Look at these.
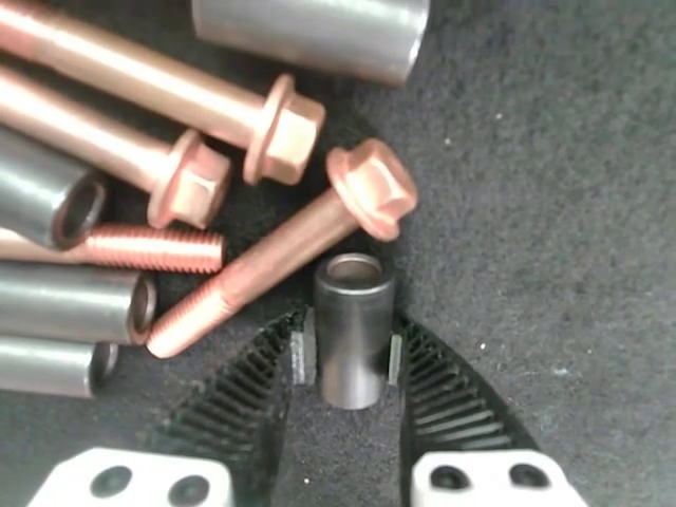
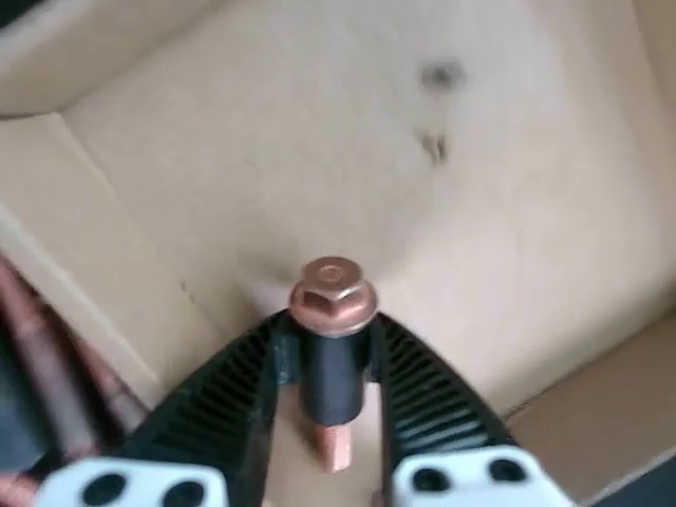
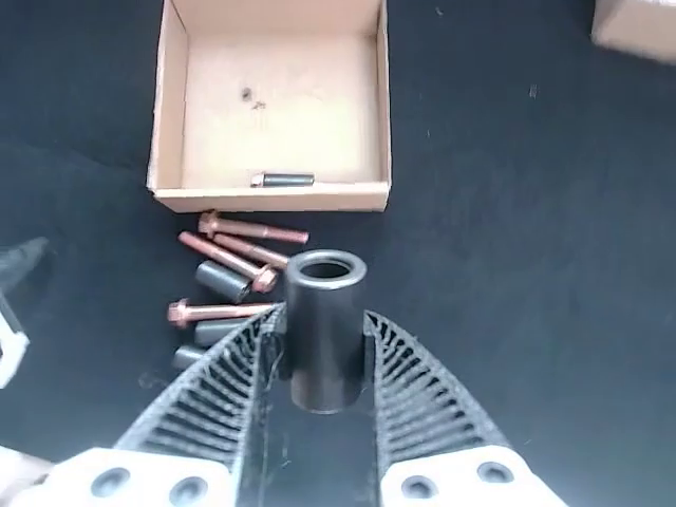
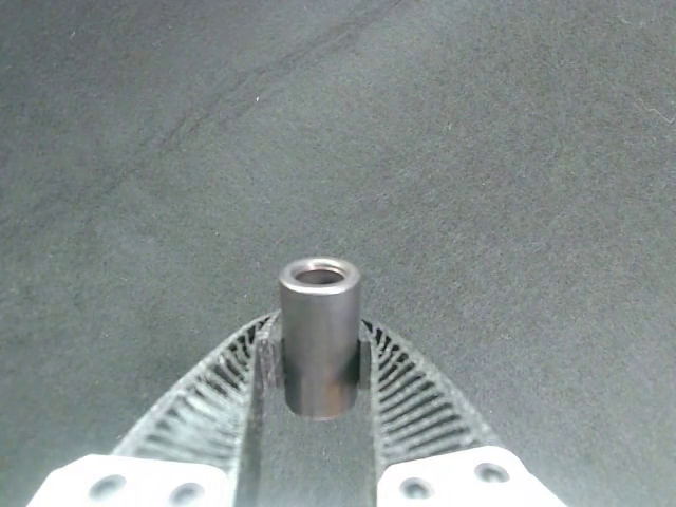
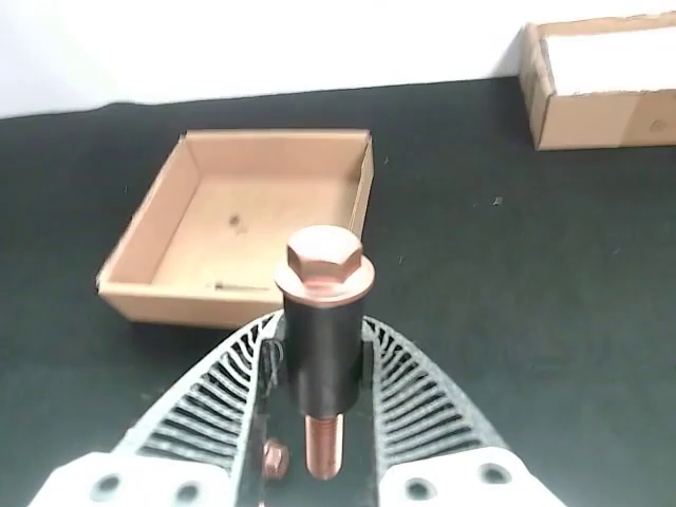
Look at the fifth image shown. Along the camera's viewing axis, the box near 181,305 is 31.6 cm out.
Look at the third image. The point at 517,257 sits 33.9 cm from the camera.
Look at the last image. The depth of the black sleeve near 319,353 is 11.3 cm.
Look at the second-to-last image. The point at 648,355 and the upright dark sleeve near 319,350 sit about 17.1 cm from each other.
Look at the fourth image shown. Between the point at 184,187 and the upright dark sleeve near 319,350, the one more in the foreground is the upright dark sleeve near 319,350.
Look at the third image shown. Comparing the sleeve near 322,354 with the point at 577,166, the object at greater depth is the point at 577,166.
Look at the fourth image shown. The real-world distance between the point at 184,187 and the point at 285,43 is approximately 9.7 cm.
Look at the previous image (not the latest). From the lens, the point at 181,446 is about 8.5 cm away.
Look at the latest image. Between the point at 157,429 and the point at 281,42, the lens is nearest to the point at 157,429.
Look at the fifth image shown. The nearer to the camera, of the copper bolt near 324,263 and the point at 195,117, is the copper bolt near 324,263.
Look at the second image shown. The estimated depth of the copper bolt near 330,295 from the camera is 10.9 cm.
